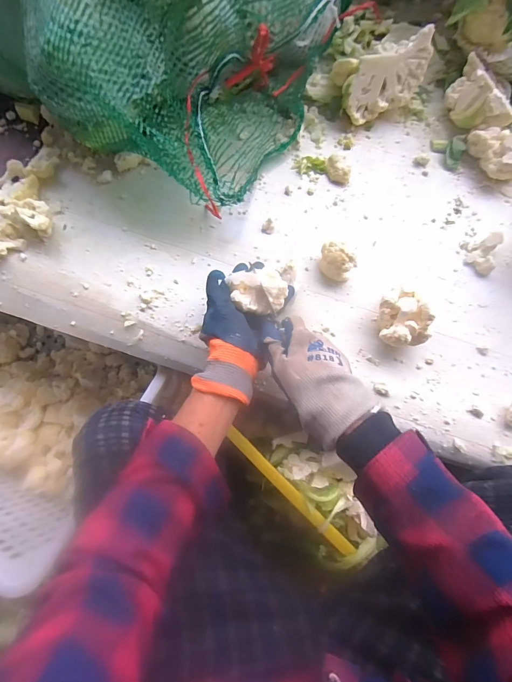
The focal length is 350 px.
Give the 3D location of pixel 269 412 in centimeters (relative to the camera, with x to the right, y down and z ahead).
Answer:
(2.3, 12.2, 59.9)

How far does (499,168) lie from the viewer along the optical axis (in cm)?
51.9

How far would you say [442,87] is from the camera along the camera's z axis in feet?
1.909

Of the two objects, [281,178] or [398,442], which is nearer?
[398,442]

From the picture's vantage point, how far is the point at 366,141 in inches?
21.94

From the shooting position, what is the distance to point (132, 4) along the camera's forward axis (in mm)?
366

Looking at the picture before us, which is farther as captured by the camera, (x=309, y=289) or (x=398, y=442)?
(x=309, y=289)

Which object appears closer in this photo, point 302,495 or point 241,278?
point 241,278

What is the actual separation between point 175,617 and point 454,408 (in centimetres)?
38.9

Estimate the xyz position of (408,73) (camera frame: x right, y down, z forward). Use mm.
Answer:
(225, -394, 519)

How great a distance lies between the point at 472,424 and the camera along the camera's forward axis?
1.485 ft

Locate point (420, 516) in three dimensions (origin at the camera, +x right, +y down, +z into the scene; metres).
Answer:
(0.127, 0.136, 0.273)

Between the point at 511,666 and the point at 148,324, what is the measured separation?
1.556ft

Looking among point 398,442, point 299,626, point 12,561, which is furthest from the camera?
point 12,561

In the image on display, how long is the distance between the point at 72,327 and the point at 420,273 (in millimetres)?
513

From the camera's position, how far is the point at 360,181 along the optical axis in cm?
53.7

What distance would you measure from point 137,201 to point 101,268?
4.69 inches

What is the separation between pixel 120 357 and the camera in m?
0.857

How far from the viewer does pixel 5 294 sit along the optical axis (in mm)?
532

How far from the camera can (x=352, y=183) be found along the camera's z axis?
53.7 cm

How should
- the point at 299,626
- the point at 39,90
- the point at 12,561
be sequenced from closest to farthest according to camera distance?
1. the point at 299,626
2. the point at 39,90
3. the point at 12,561

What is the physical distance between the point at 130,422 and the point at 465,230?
53.4 cm

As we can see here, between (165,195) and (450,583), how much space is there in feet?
1.844
